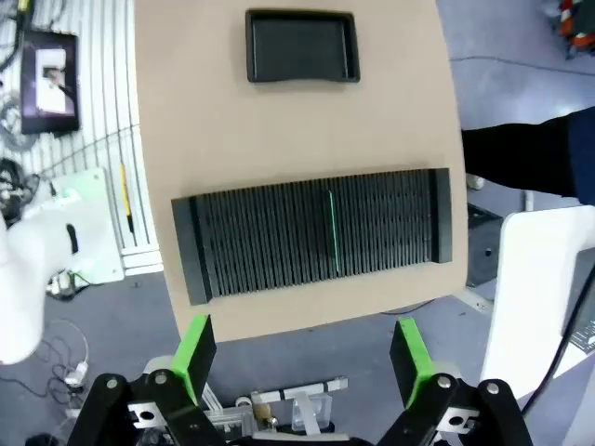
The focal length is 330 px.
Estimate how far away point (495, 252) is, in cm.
123.8
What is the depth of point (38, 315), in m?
0.340
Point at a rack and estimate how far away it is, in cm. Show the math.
Location: (311, 236)
Opposite edges: (308, 180), (326, 280)
Apparent size = √((326 − 308)² + (280 − 180)²) = 102 px
True size ≈ 17.6 cm
Distance = focal length × true size / apparent size = 330 × 17.6 / 102 = 56.9 cm
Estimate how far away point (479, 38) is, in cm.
145.3
